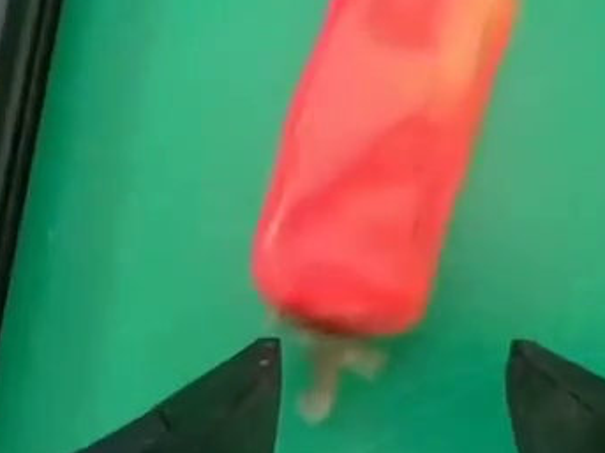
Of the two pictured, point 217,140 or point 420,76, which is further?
point 217,140

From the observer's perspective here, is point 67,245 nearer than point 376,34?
No

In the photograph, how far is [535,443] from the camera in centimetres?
8.3

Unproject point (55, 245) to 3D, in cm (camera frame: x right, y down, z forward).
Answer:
(-5.3, 0.4, 12.8)

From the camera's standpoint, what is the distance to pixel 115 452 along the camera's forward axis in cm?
6.4

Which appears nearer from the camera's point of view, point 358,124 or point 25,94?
point 358,124

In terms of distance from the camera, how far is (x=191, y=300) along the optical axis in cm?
12.2

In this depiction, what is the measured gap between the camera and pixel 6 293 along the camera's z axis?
0.128 metres

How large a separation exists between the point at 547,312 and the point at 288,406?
0.057 meters

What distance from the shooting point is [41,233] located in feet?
0.424

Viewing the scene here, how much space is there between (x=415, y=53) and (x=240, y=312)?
6.2 cm

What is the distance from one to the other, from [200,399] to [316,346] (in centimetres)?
4.3

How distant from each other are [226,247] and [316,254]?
3.9 cm

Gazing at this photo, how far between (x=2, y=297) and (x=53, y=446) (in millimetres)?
34

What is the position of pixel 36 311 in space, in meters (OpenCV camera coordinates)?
(-0.057, 0.019, 0.127)

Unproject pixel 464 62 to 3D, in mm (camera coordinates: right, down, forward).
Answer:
(27, -27, 95)

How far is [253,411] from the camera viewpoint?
7.2 cm

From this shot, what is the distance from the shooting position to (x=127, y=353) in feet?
0.403

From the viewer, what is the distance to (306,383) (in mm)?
116

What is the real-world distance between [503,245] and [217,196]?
60mm

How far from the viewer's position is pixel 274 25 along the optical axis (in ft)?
0.414
